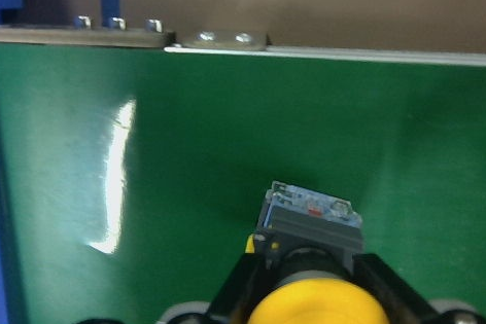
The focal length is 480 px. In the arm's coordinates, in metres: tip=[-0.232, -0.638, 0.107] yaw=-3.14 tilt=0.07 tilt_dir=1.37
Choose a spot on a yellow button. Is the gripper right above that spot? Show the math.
Yellow button: pixel (316, 315)
Spot straight below the gripper: (301, 222)
Offset right in the image ≈ 0.000 m
Offset up in the image ≈ 0.016 m, ignoring height (the point only appears below the landing spot because of the viewpoint)
Image right, in the arm's axes = (cos(yaw), sin(yaw)) = (cos(-3.14), sin(-3.14)) = (-1.000, -0.002)
Image up, in the arm's axes = (-sin(yaw), cos(yaw)) = (0.002, -1.000)
Move = offset right × image right + offset up × image up = 0.000 × (-1.000, -0.002) + 0.016 × (0.002, -1.000) = (0.000, -0.016) m
Goal = tip + move = (-0.232, -0.638) + (0.000, -0.016) = (-0.232, -0.654) m
Length of the move = √(0.000² + (-0.016)²) = 0.016 m
Lined up (within 0.02 m)? 0.016 < 0.02, so yes
